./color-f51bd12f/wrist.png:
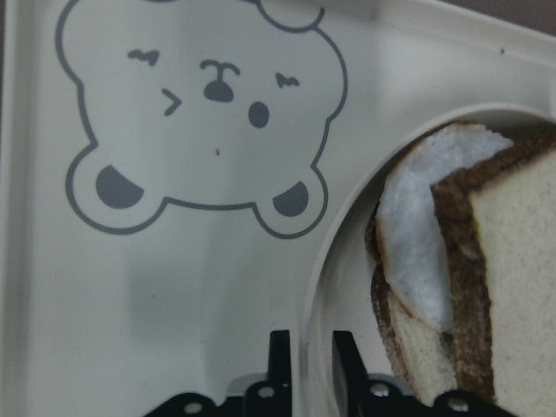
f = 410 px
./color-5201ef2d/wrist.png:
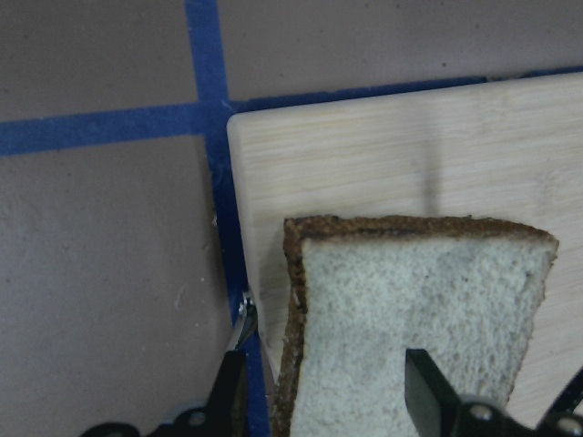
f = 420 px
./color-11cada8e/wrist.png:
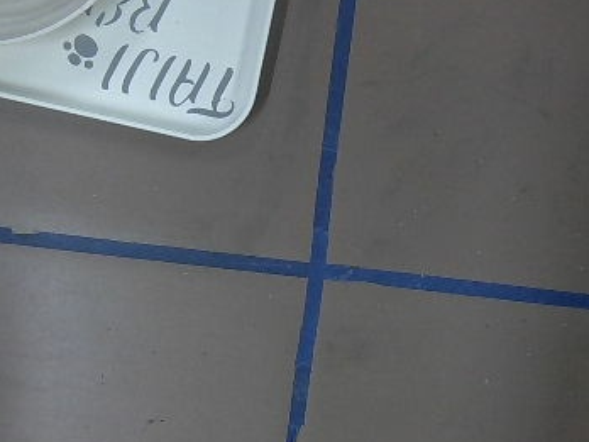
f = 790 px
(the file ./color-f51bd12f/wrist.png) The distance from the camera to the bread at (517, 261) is 15.3 cm.
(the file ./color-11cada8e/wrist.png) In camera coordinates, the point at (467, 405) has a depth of 50.5 cm.
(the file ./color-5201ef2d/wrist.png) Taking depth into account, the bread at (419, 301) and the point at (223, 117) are 9.5 cm apart.
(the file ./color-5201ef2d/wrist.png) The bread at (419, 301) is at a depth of 15.4 cm.
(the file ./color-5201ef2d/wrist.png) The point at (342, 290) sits 14.3 cm from the camera.
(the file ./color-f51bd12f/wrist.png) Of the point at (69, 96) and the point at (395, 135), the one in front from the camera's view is the point at (69, 96).
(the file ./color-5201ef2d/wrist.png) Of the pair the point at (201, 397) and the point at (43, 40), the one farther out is the point at (201, 397).
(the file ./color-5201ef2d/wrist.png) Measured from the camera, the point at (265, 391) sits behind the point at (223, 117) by 3.9 cm.
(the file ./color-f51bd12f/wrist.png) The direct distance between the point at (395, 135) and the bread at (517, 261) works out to 8.2 cm.
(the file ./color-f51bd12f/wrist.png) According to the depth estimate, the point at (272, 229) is 18.8 cm from the camera.
